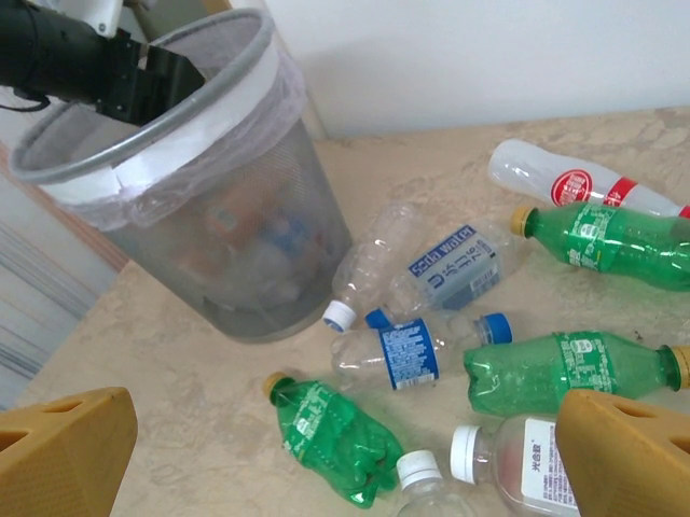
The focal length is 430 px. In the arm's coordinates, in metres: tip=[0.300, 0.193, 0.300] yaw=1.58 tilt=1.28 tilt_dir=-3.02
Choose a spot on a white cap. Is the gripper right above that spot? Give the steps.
White cap: at (466, 433)
Going straight down, the gripper lands: below the image
Error right in the image ≈ 0.001 m
Error up in the image ≈ 0.090 m
Image right, in the arm's axes = (cos(yaw), sin(yaw)) = (cos(1.58), sin(1.58)) = (-0.009, 1.000)
Image up, in the arm's axes = (-sin(yaw), cos(yaw)) = (-1.000, -0.009)
Move = error right × image right + error up × image up = 0.001 × (-0.009, 1.000) + 0.090 × (-1.000, -0.009) = (-0.090, 0.000) m
New position = tip + move = (0.300, 0.193) + (-0.090, 0.000) = (0.210, 0.193) m
Length of the move = √((-0.090)² + 0.000²) = 0.090 m
Lined up (within 0.02 m)? 0.090 ≥ 0.02, so no
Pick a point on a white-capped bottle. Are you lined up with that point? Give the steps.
White-capped bottle: at (515, 458)
Going straight down, the gripper lands: below the image
Error right in the image ≈ 0.031 m
Error up in the image ≈ 0.068 m
Image right, in the arm's axes = (cos(yaw), sin(yaw)) = (cos(1.58), sin(1.58)) = (-0.009, 1.000)
Image up, in the arm's axes = (-sin(yaw), cos(yaw)) = (-1.000, -0.009)
Move = error right × image right + error up × image up = 0.031 × (-0.009, 1.000) + 0.068 × (-1.000, -0.009) = (-0.068, 0.030) m
New position = tip + move = (0.300, 0.193) + (-0.068, 0.030) = (0.232, 0.223) m
Length of the move = √((-0.068)² + 0.030²) = 0.074 m
Lined up (within 0.02 m)? 0.074 ≥ 0.02, so no
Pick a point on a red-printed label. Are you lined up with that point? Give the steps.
Red-printed label: at (571, 187)
Going straight down, the gripper lands: below the image
Error right in the image ≈ 0.152 m
Error up in the image ≈ 0.313 m
Image right, in the arm's axes = (cos(yaw), sin(yaw)) = (cos(1.58), sin(1.58)) = (-0.009, 1.000)
Image up, in the arm's axes = (-sin(yaw), cos(yaw)) = (-1.000, -0.009)
Move = error right × image right + error up × image up = 0.152 × (-0.009, 1.000) + 0.313 × (-1.000, -0.009) = (-0.314, 0.149) m
New position = tip + move = (0.300, 0.193) + (-0.314, 0.149) = (-0.014, 0.342) m
Length of the move = √((-0.314)² + 0.149²) = 0.348 m
Lined up (within 0.02 m)? 0.348 ≥ 0.02, so no
